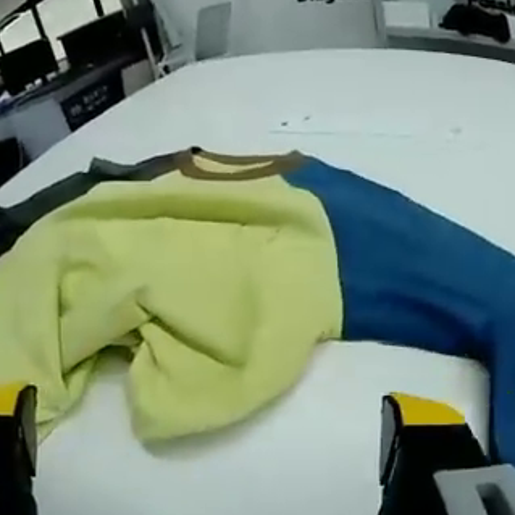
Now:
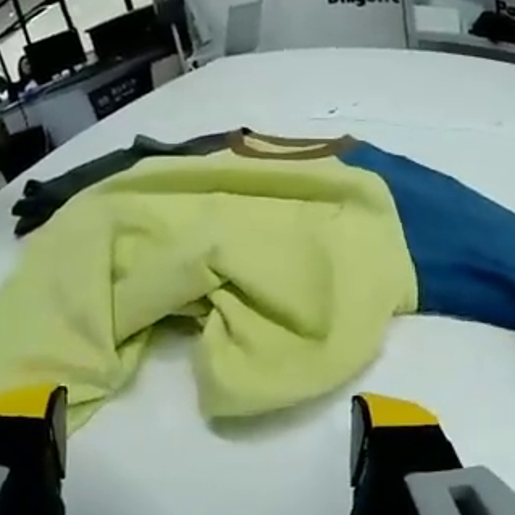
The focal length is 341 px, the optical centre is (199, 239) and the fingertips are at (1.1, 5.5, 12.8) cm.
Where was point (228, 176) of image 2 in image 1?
[173, 201]
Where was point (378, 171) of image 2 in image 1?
[317, 191]
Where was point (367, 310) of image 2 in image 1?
[289, 338]
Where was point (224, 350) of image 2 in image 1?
[151, 379]
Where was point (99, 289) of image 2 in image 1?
[50, 320]
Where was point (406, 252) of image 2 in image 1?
[336, 277]
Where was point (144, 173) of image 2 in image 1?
[97, 199]
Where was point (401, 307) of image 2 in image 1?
[326, 333]
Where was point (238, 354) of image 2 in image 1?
[163, 382]
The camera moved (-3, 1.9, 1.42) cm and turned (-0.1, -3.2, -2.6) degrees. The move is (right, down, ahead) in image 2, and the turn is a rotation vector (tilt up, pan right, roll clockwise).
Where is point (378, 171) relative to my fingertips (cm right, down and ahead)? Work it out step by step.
Same point in image 1: (317, 191)
Lens distortion: too large to triangulate
Depth by eye ~ 25.1 cm
Right of the camera ~ 14.8 cm
Down from the camera ~ -5.6 cm
From the fingertips = (right, down, depth) - fingertips = (14.8, -5.6, 25.1) - (1.1, 5.5, 12.8) = (13.7, -11.1, 12.3) cm
Would the fingertips close on that exact spot? no
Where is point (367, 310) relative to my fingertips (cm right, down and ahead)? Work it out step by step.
Same point in image 1: (289, 338)
Lens distortion: too large to triangulate
Depth by eye ~ 15.5 cm
Right of the camera ~ 8.5 cm
Down from the camera ~ 3.6 cm
From the fingertips = (right, down, depth) - fingertips = (8.5, 3.6, 15.5) - (1.1, 5.5, 12.8) = (7.4, -1.9, 2.7) cm
Would the fingertips close on that exact spot? no
